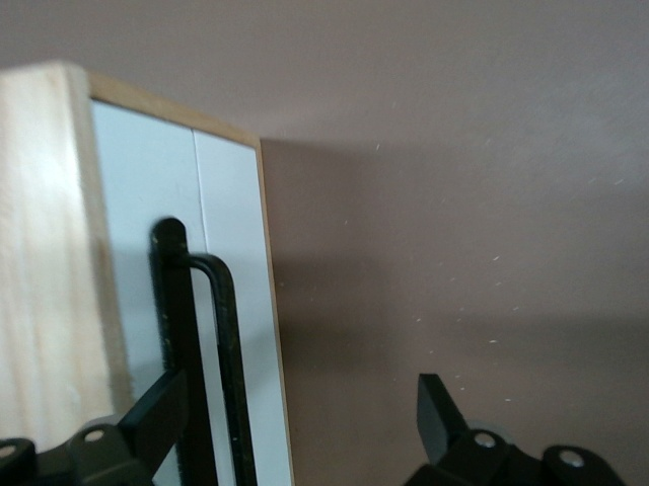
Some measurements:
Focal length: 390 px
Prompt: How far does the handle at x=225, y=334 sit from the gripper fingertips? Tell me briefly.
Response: The distance separating the handle at x=225, y=334 from the fingertips is 64 millimeters.

